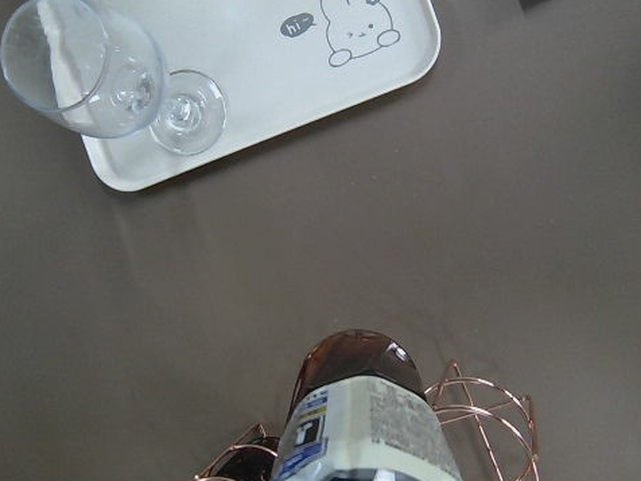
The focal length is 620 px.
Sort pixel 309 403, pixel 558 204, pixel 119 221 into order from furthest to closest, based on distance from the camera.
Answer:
pixel 119 221
pixel 558 204
pixel 309 403

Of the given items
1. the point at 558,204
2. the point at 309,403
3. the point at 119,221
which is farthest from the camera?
the point at 119,221

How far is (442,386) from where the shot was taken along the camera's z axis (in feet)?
1.679

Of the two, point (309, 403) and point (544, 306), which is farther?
point (544, 306)

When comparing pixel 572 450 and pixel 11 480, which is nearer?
pixel 572 450

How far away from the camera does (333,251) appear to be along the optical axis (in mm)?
522

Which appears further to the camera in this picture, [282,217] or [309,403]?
[282,217]

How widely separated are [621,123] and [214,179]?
32.9cm

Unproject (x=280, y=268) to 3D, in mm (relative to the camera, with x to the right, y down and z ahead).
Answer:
(-34, 24, 530)

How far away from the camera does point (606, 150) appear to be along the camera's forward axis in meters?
0.487

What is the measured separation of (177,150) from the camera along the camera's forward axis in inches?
21.07

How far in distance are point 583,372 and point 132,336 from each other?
1.256ft

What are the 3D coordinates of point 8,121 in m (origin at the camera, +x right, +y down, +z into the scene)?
(-0.279, -0.106, 0.559)

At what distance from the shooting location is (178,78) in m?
0.533

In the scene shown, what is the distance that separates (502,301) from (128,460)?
1.175 feet

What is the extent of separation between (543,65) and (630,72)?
0.214 ft

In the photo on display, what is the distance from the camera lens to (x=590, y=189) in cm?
49.1

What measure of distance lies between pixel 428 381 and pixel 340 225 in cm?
15.0

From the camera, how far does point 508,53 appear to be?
19.46 inches

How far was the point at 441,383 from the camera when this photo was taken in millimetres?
513

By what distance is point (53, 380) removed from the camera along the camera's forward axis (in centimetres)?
56.4

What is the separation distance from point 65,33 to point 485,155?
316mm

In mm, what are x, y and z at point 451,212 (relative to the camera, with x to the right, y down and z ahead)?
(107, -23, 507)
